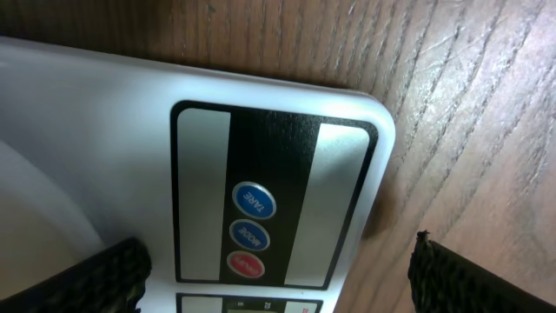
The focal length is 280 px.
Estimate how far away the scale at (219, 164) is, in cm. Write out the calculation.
Actual size ≈ 9.9 cm
Opposite edges: (39, 169), (366, 219)
Apparent size = √((366 − 39)² + (219 − 169)²) = 331 px
Distance = focal length × actual size ÷ apparent size = 280 × 9.9 ÷ 331 = 8.4 cm
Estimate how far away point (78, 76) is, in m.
0.07
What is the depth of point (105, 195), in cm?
8.2
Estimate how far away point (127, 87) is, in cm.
6.8
